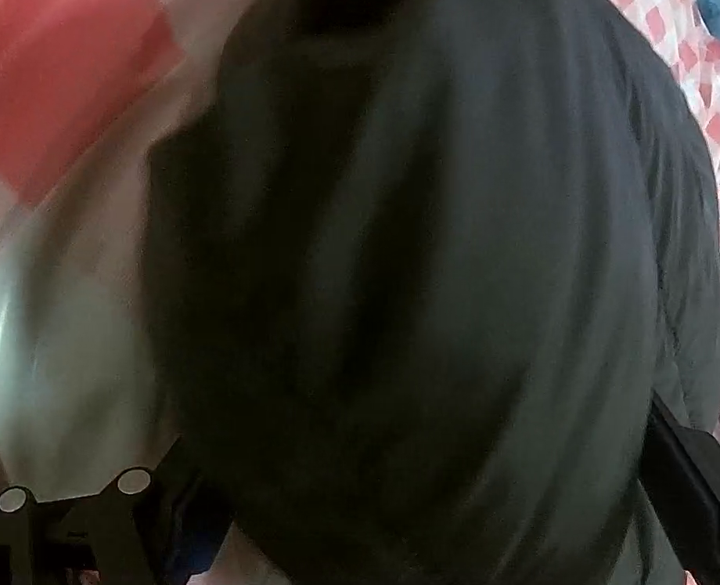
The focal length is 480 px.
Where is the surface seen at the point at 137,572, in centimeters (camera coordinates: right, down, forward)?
(-3.5, 4.2, 5.9)

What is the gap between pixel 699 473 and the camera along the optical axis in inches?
2.78

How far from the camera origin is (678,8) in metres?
0.621

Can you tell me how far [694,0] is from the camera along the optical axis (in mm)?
665

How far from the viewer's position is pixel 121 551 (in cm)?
6.2

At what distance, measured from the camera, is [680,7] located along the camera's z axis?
63.0cm

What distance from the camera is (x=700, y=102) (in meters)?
0.662

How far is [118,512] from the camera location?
0.071m

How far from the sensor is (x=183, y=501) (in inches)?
3.10

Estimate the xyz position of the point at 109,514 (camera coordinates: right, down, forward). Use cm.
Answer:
(-4.5, 3.9, 7.0)

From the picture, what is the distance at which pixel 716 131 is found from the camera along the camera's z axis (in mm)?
711
